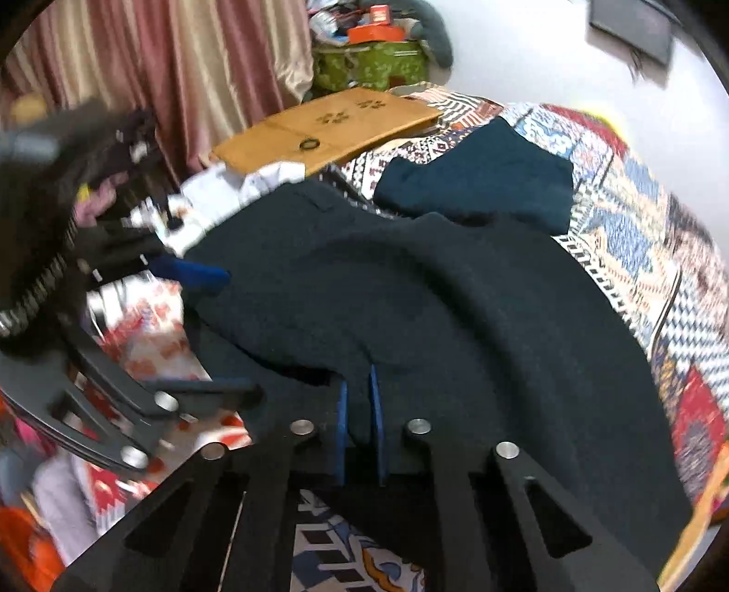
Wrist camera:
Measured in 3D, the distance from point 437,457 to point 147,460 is 4 inches.
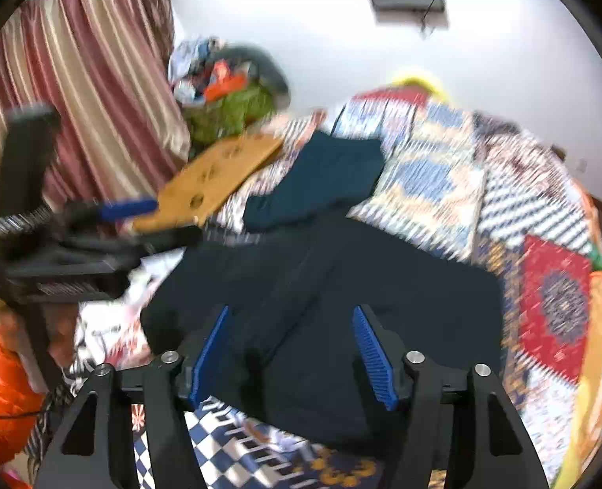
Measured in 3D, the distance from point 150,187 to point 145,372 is 66 inches.
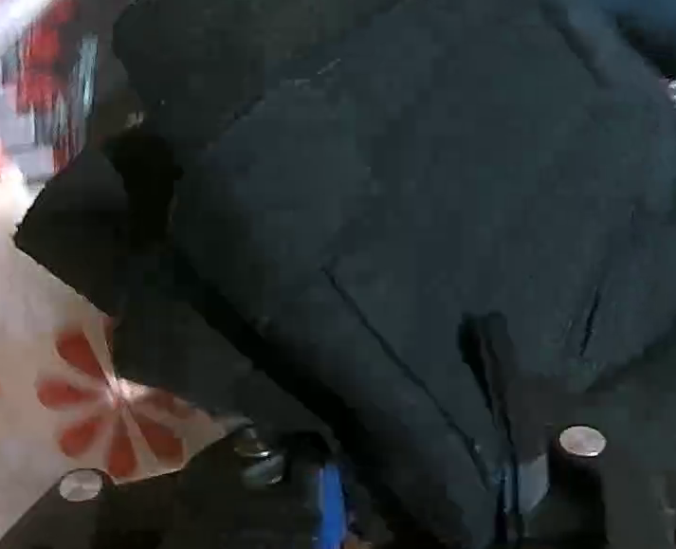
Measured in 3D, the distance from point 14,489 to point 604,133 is 7 inches.
